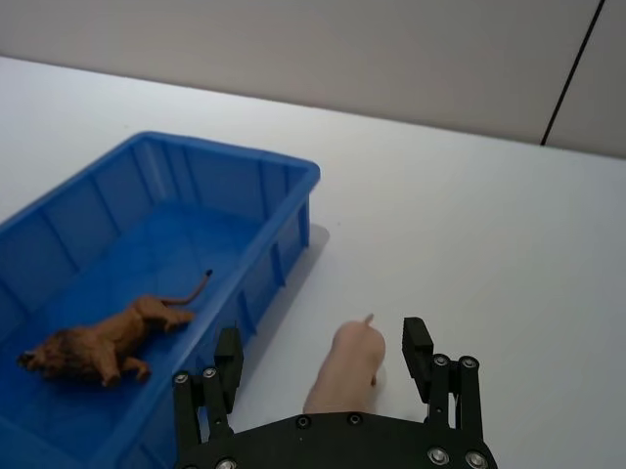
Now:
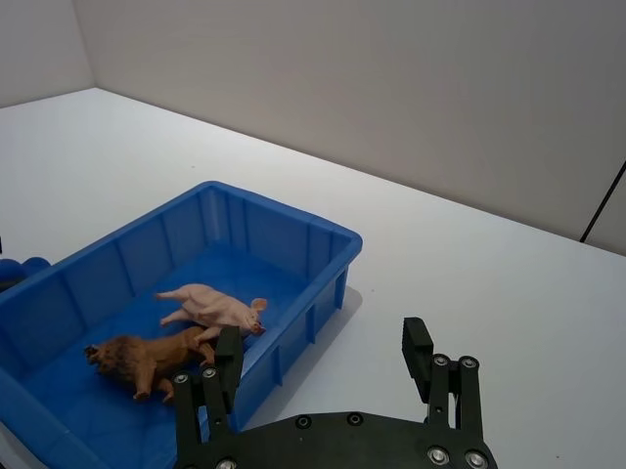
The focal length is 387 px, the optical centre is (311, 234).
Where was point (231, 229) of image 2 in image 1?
[176, 183]
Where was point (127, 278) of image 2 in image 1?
[66, 253]
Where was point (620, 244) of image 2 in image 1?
[579, 141]
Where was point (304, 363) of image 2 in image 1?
[278, 309]
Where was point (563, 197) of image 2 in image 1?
[520, 101]
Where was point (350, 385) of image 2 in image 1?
[329, 322]
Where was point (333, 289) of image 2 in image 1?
[296, 226]
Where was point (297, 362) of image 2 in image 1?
[270, 308]
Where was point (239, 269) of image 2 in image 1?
[193, 224]
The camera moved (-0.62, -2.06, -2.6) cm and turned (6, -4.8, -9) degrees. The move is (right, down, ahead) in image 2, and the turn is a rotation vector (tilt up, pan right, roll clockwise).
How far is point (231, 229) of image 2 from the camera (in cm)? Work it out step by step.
Match in image 1: (176, 183)
Lens distortion: small
Without the rotation = (176, 183) rotated by (-6, 4.8, 9) degrees = (219, 207)
Disparity in y = 207 - 229 = -22 px
Pixels from centre = 207 - 234 = -27 px
Depth = (focal length * move down - pixels from centre * move ahead) / disparity = (387 * (-2.06) - (-27) * (-2.6)) / (-22) = (-797.22 - 70.2) / (-22) = -867.42 / (-22) = 39.4 cm
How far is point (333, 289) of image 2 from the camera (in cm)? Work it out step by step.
Match in image 1: (296, 226)
Lens distortion: small
Without the rotation = (296, 226) rotated by (-6, 4.8, 9) degrees = (327, 267)
Disparity in y = 267 - 289 = -22 px
Pixels from centre = 267 - 234 = 33 px
Depth = (focal length * move down - pixels from centre * move ahead) / disparity = (387 * (-2.06) - 33 * (-2.6)) / (-22) = (-797.22 - (-85.8)) / (-22) = -711.42 / (-22) = 32.3 cm
